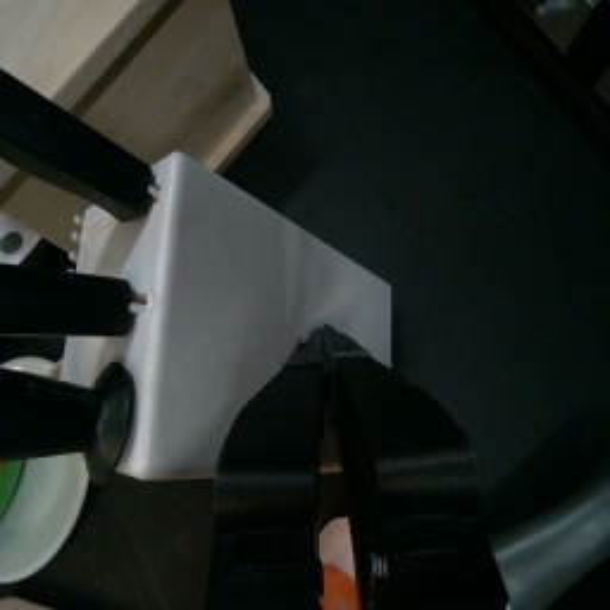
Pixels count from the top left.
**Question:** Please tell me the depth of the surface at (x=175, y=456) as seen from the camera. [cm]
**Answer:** 9.6 centimetres.

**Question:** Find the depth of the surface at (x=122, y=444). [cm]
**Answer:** 9.0 centimetres.

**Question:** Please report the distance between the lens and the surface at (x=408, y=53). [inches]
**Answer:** 9.6 inches.

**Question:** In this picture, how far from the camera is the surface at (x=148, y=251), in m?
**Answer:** 0.103 metres.

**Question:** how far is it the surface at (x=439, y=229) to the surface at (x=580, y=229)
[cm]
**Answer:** 7.7 centimetres.

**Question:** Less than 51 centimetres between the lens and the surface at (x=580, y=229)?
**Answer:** Yes.

